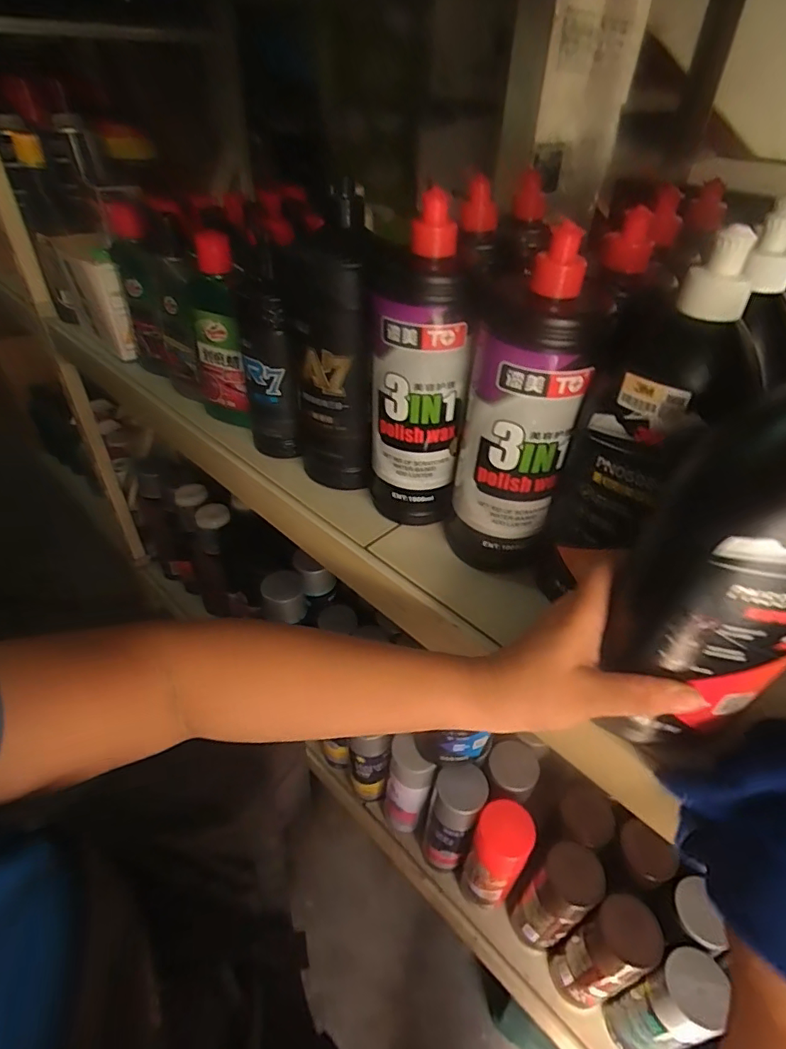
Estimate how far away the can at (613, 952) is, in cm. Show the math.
Endpoints: (651, 911), (564, 999)
True size ≈ 13.7 cm
Size in the image = √((651 - 564)² + (999 - 911)²) = 124 px
Focal length ≈ 520 px
Distance = focal length × true size / size in the image = 520 × 13.7 / 124 = 57.5 cm
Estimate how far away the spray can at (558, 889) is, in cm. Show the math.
Endpoints: (592, 851), (529, 948)
True size ≈ 13.5 cm
Size in the image = √((592 - 529)² + (948 - 851)²) = 116 px
Distance = focal length × true size / size in the image = 520 × 13.5 / 116 = 60.5 cm
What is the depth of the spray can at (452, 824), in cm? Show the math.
Endpoints: (467, 763), (441, 871)
True size ≈ 14.2 cm
Size in the image = √((467 - 441)² + (871 - 763)²) = 111 px
Distance = focal length × true size / size in the image = 520 × 14.2 / 111 = 66.5 cm
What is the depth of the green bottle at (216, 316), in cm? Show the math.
Endpoints: (205, 228), (229, 424)
True size ≈ 19.7 cm
Size in the image = √((229 - 205)² + (424 - 228)²) = 197 px
Distance = focal length × true size / size in the image = 520 × 19.7 / 197 = 52.0 cm
